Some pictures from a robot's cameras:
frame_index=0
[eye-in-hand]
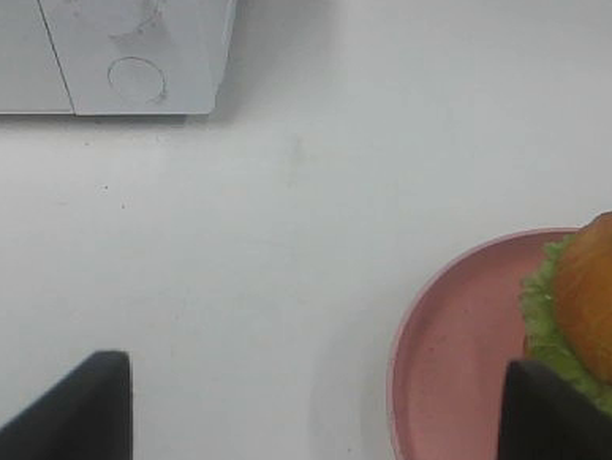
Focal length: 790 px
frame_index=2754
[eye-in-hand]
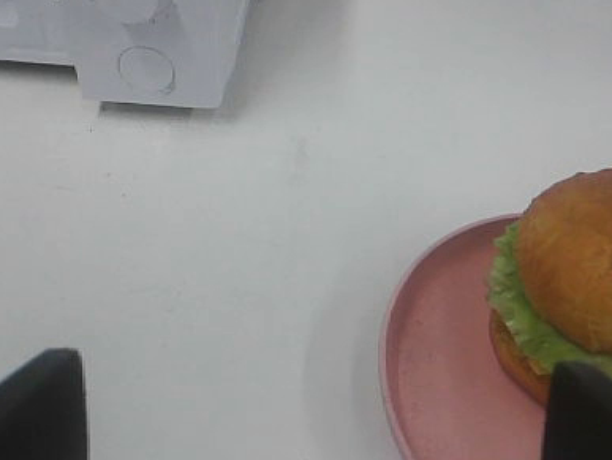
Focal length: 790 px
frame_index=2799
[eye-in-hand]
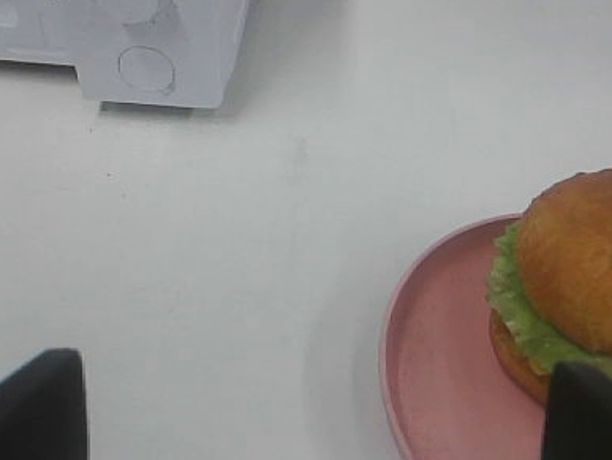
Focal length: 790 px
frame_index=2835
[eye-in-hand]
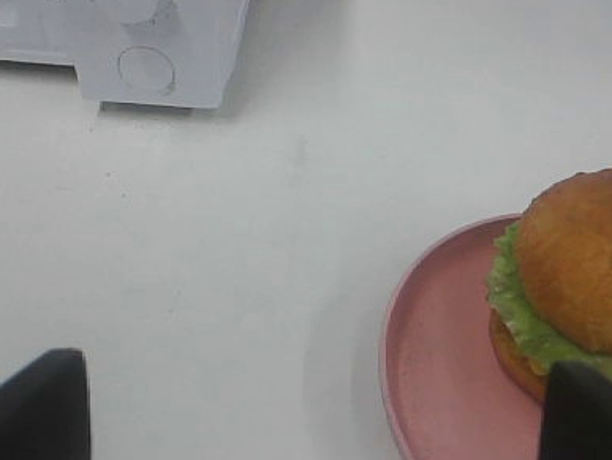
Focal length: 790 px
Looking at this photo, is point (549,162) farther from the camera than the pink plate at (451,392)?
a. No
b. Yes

b. Yes

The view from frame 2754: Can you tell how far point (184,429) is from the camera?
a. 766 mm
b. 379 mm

b. 379 mm

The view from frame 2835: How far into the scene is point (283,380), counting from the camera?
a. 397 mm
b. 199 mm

a. 397 mm

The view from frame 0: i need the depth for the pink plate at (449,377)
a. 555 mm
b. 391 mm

b. 391 mm

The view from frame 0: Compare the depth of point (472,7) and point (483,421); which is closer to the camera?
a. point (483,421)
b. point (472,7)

a. point (483,421)

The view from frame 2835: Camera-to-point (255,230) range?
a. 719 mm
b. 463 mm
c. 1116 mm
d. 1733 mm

b. 463 mm

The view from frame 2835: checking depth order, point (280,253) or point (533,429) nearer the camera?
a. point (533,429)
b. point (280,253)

a. point (533,429)

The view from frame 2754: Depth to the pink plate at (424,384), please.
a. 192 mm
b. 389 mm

b. 389 mm

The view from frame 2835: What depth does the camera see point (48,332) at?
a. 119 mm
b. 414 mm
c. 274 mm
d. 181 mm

b. 414 mm

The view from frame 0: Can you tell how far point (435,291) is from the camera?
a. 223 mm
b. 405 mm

b. 405 mm

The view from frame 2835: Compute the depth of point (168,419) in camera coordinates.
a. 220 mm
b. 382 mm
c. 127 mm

b. 382 mm

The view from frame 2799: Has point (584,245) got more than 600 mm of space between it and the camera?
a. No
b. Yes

a. No

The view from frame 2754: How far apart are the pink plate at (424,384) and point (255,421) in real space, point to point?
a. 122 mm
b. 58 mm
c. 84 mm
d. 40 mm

c. 84 mm

